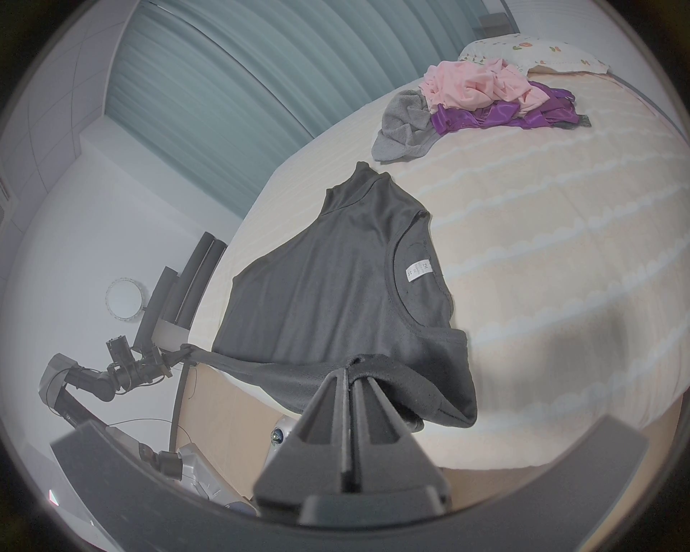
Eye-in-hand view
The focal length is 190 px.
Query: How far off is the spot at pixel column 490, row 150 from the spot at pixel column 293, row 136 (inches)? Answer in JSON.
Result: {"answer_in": 67.2}
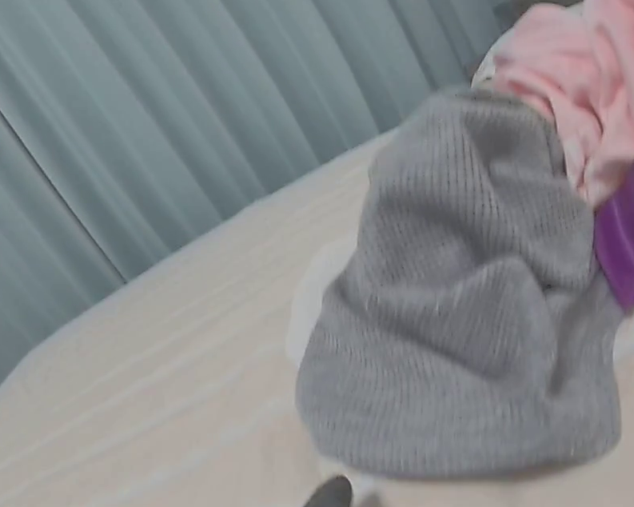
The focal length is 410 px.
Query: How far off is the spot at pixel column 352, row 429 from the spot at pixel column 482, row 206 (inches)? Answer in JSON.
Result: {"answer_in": 3.8}
